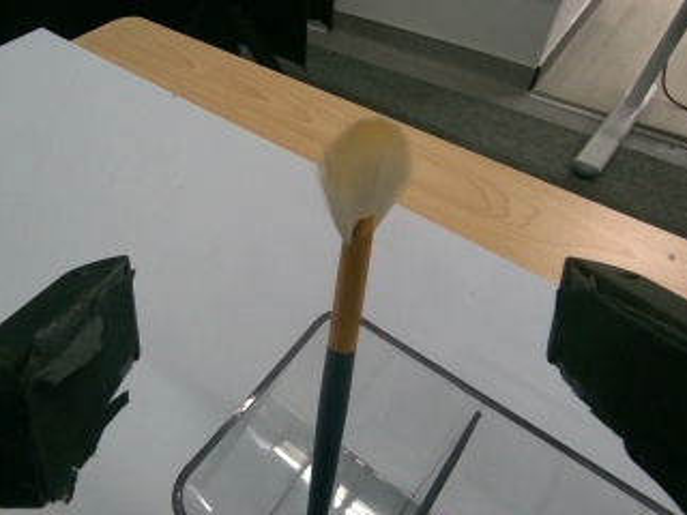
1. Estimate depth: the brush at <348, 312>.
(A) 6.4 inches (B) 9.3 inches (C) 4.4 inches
(C)
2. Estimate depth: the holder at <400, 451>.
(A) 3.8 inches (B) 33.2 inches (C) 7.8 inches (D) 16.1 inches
(C)
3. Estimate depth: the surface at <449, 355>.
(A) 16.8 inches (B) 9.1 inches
(B)
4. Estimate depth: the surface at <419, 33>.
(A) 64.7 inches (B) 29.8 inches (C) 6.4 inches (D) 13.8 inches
(A)
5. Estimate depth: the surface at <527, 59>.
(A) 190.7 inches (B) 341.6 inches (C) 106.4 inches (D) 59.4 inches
(D)
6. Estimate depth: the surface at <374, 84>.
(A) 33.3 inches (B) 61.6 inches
(B)
